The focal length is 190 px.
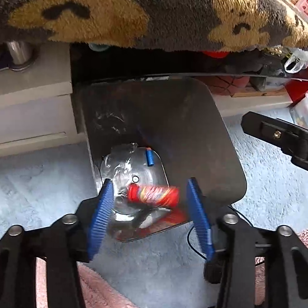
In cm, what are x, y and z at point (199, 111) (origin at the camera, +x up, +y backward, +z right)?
(6.9, -30.3, 7.6)

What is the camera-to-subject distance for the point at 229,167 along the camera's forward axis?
10.39 inches

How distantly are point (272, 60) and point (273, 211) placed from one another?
48.3 centimetres

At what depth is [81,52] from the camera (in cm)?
25.8

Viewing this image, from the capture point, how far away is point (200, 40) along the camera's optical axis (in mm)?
192

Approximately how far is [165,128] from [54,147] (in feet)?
0.860

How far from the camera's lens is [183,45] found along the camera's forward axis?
196 millimetres

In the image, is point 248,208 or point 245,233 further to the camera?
point 248,208

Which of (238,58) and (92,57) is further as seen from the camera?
(238,58)

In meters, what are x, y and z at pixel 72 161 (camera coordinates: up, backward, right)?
(-0.020, -0.416, -0.189)

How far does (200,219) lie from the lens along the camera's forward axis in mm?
89

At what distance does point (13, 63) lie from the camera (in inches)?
7.99

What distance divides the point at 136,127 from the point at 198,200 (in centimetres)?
29.1

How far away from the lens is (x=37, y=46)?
0.746ft

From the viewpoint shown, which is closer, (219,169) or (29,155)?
(219,169)

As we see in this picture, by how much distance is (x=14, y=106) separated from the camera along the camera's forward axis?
227mm

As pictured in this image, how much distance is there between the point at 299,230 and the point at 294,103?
1.861ft

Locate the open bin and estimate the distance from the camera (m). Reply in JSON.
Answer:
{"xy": [213, 133], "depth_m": 0.292}
